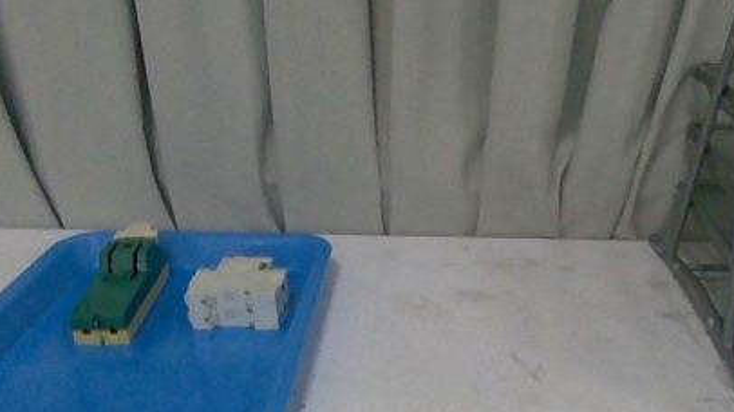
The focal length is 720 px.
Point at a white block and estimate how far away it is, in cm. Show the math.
Position in the image: (237, 297)
Edge pixels: (187, 291), (288, 294)
Size in pixels = √((288 - 187)² + (294 - 291)²) = 101 px
Physical size ≈ 8.0 cm
Depth = focal length · physical size / size in pixels = 720 · 8.0 / 101 = 57.0 cm
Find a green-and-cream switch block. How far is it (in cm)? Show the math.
Position in the image: (120, 293)
Edge pixels: (96, 278), (153, 306)
Size in pixels = √((153 - 96)² + (306 - 278)²) = 64 px
Physical size ≈ 5.2 cm
Depth = focal length · physical size / size in pixels = 720 · 5.2 / 64 = 58.5 cm
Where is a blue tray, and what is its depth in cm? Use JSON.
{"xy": [20, 398], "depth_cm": 51.5}
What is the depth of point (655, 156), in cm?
69.9
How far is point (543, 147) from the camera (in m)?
0.685
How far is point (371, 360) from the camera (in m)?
0.565
